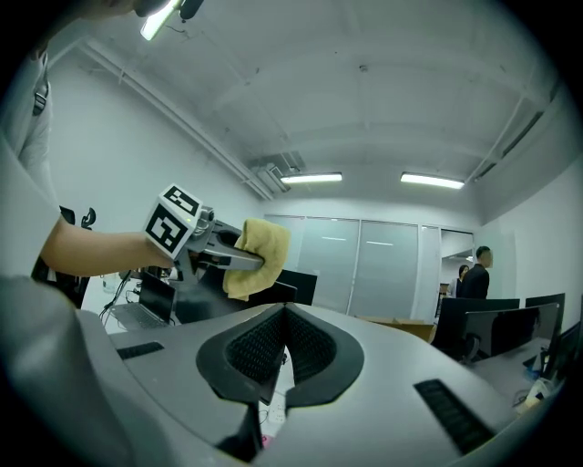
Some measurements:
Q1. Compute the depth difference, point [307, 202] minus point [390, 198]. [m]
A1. 0.78 m.

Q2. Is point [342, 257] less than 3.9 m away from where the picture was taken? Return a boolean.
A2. True

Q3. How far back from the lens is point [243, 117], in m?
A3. 1.98 m.

